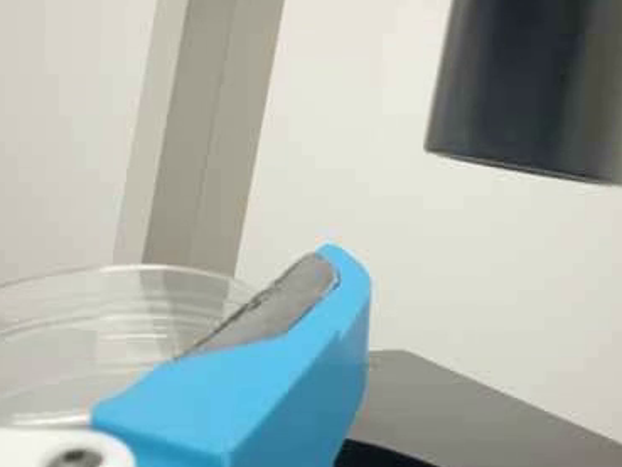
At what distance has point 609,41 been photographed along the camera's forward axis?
0.421 ft

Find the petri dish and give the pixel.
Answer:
(41, 338)

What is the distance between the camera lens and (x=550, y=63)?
0.129 m

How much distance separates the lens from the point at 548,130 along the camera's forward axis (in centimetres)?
12.9

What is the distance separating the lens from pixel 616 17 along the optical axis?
0.128m

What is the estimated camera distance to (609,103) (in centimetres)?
13.0

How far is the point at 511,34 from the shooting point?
0.132 meters

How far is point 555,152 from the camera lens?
0.129 metres

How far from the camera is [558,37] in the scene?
0.421 ft
